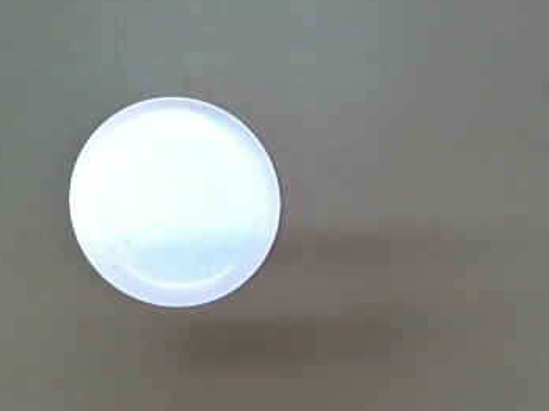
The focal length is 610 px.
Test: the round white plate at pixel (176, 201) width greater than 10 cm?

Yes.

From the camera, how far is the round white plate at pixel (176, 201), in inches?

22 in.

